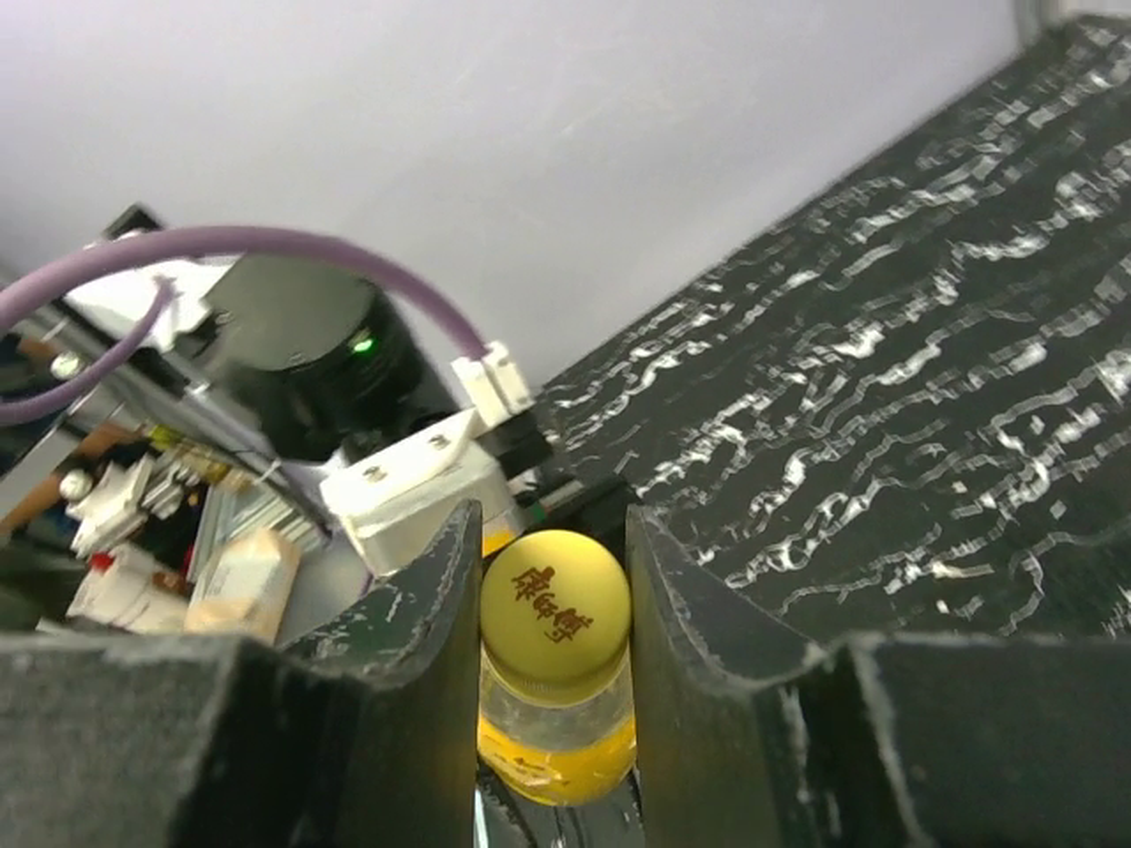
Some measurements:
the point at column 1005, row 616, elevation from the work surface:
0 mm
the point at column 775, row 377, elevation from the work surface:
0 mm
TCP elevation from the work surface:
356 mm
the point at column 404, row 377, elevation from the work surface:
345 mm
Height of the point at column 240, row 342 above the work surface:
393 mm
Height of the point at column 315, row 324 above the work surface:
384 mm
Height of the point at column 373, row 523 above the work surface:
362 mm
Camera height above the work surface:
457 mm
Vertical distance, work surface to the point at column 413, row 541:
353 mm
